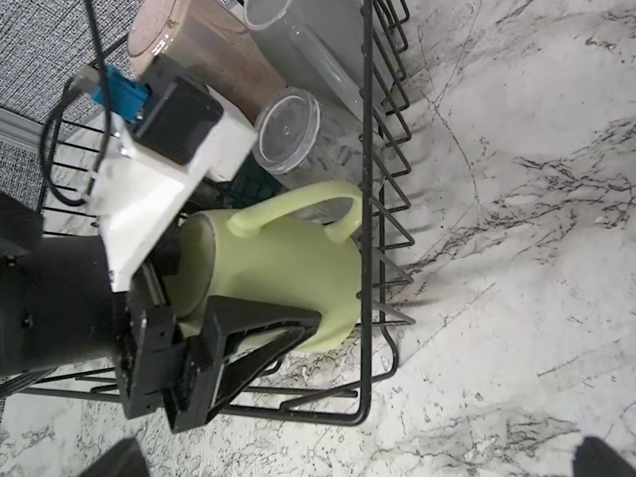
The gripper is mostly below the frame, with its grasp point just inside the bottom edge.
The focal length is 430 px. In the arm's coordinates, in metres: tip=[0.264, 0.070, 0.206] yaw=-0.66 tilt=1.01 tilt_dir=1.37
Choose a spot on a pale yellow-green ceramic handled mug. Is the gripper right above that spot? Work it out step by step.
Pale yellow-green ceramic handled mug: pixel (255, 253)
Going straight down, the gripper lands at: (552, 430)
Gap right in the image: about -0.106 m
Gap up in the image: about 0.082 m
Image right, in the arm's axes = (cos(yaw), sin(yaw)) = (cos(-0.66), sin(-0.66)) = (0.790, -0.613)
Image up, in the arm's axes = (-sin(yaw), cos(yaw)) = (0.613, 0.790)
Move = gap right * image right + gap up * image up = -0.106 * (0.790, -0.613) + 0.082 * (0.613, 0.790) = (-0.033, 0.130) m
Goal = tip + move = (0.264, 0.070) + (-0.033, 0.130) = (0.231, 0.200) m
Distance to move = sqrt((-0.033)^2 + 0.130^2) = 0.134 m
Lined up (within 0.02 m)? 0.134 >= 0.02, so no
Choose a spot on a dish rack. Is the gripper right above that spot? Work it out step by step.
Dish rack: pixel (384, 237)
Going straight down, the gripper lands at: (552, 430)
Gap right in the image: about -0.100 m
Gap up in the image: about 0.127 m
Image right, in the arm's axes = (cos(yaw), sin(yaw)) = (cos(-0.66), sin(-0.66)) = (0.790, -0.613)
Image up, in the arm's axes = (-sin(yaw), cos(yaw)) = (0.613, 0.790)
Move = gap right * image right + gap up * image up = -0.100 * (0.790, -0.613) + 0.127 * (0.613, 0.790) = (-0.001, 0.162) m
Goal = tip + move = (0.264, 0.070) + (-0.001, 0.162) = (0.263, 0.232) m
Distance to move = sqrt((-0.001)^2 + 0.162^2) = 0.162 m
Lined up (within 0.02 m)? 0.162 >= 0.02, so no
